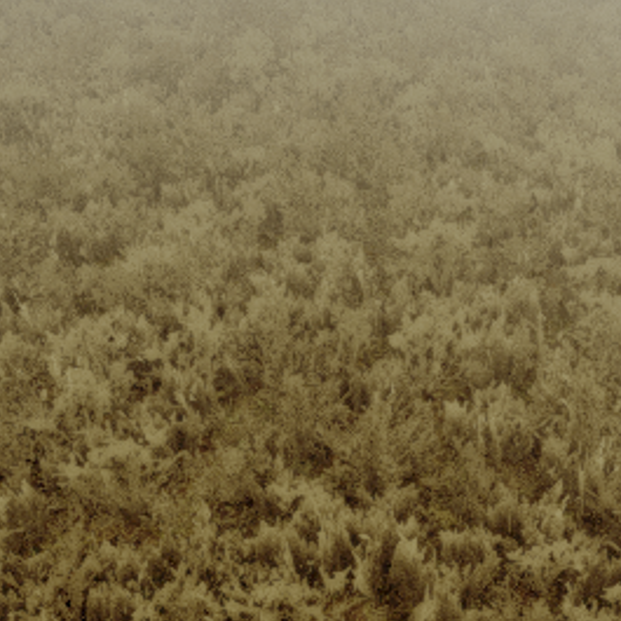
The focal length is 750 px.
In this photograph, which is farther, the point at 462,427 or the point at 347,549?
the point at 462,427

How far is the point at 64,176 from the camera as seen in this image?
7.70 metres

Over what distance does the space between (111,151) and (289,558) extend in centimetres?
583

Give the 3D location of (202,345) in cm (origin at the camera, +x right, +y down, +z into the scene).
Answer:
(-66, 24, 505)

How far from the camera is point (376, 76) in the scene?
928 cm

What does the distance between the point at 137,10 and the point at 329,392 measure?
425 inches

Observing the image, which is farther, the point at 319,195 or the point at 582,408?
the point at 319,195

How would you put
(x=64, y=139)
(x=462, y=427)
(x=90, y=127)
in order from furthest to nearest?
(x=90, y=127) → (x=64, y=139) → (x=462, y=427)

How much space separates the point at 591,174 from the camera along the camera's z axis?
22.4ft

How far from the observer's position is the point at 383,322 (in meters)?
5.65

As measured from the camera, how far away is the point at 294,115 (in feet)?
29.9

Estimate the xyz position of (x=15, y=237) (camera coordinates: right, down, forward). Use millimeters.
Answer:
(-2323, -566, 6524)

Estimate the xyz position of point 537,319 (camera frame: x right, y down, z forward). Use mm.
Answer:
(1772, 78, 5584)

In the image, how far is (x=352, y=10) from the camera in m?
13.0

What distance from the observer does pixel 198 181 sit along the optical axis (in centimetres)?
750

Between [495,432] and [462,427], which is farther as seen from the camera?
[462,427]

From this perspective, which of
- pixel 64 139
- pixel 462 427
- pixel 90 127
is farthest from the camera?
pixel 90 127

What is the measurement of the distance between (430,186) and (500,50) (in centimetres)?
457

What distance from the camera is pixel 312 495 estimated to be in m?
4.09

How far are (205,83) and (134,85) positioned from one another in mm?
1074

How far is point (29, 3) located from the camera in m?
12.4

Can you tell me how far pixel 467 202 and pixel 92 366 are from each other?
11.8 feet

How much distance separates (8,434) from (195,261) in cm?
191
